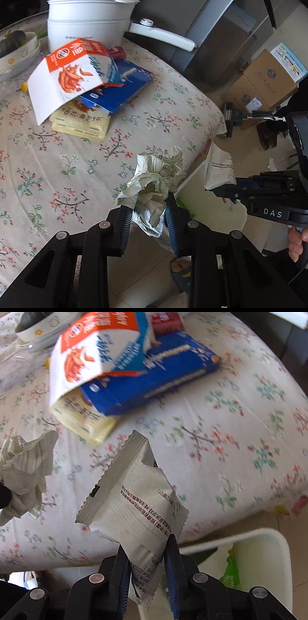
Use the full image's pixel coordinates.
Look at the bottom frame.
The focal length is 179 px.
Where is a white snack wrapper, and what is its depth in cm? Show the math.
Location: (132, 505)
Endpoints: (93, 487), (168, 538)
Size in the image = √((168 − 93)² + (538 − 487)²) = 91 px
Physical size ≈ 5.2 cm
Depth = focal length × physical size ÷ size in the image = 179 × 5.2 ÷ 91 = 10.2 cm
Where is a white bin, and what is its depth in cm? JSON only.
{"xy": [276, 547], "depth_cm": 20.5}
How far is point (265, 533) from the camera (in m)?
0.20
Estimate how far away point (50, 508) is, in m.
0.21
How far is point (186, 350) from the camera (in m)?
0.20
